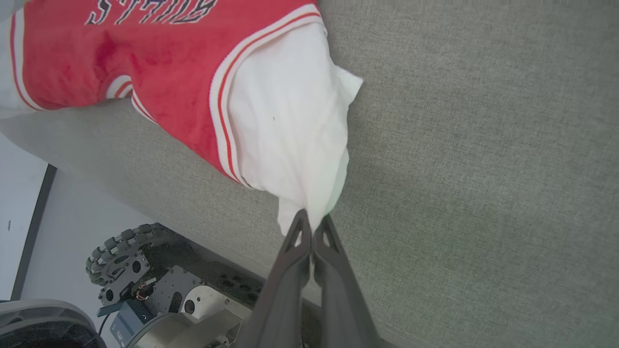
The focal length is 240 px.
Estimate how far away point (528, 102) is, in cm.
14.7
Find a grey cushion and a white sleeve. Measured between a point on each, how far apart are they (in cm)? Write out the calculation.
Grey cushion: pixel (476, 211), depth ≈ 15.3 cm
White sleeve: pixel (293, 92), depth ≈ 15.1 cm
Difference in the image plane ≈ 14.1 cm
Depth difference = 15.3 − 15.1 = 0.2 cm
Straight-line distance = √(difference in the image plane² + depth difference²) = √(14.1² + 0.2²) = 14.1 cm
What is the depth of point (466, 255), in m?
0.15
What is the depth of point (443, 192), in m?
0.16
